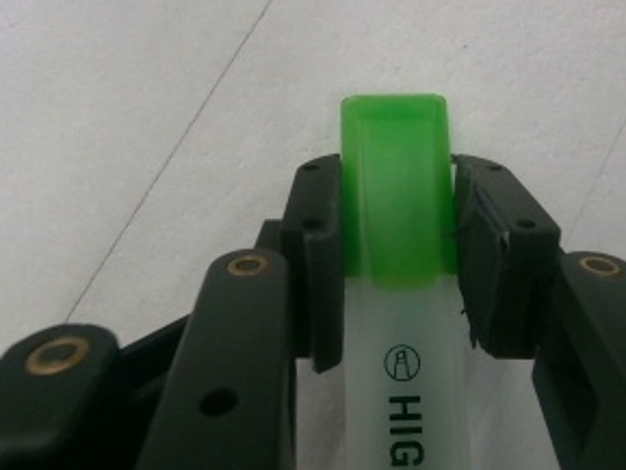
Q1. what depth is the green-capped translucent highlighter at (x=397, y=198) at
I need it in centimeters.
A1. 8.7 centimeters.

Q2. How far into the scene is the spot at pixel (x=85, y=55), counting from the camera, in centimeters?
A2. 12.3 centimeters.

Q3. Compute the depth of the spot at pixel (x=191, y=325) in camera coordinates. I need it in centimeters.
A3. 6.4 centimeters.

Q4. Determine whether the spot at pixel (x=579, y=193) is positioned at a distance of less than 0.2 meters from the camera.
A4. Yes.

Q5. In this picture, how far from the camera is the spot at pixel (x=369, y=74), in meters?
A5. 0.114 meters.

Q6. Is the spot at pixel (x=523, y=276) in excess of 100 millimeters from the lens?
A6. No.

